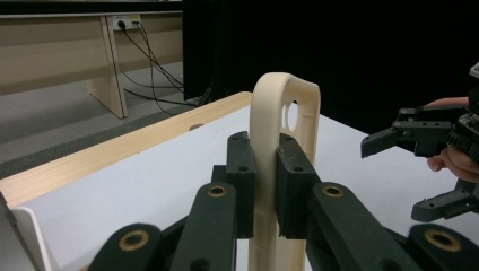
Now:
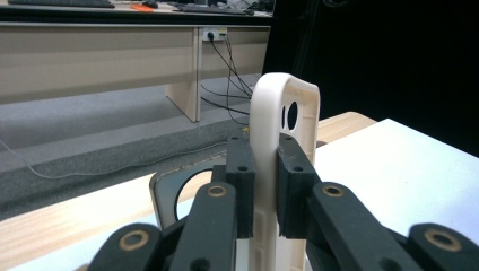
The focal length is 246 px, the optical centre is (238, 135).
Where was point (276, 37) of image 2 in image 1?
[190, 23]
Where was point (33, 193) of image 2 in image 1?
out of view
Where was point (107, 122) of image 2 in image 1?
[16, 130]
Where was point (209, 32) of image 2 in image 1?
[119, 20]
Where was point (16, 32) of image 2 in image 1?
out of view
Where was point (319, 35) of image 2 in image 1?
[232, 18]
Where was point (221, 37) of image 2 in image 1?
[135, 26]
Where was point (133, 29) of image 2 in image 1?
[21, 21]
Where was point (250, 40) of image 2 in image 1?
[166, 27]
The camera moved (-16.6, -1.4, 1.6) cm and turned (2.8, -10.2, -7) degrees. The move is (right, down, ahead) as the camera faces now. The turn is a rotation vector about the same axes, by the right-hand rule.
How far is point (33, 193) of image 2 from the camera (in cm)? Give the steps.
Match in image 1: out of view, so can't triangulate
Depth ≈ 117.1 cm
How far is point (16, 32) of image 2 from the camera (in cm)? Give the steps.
Match in image 1: out of view, so can't triangulate
Depth ≈ 108.6 cm
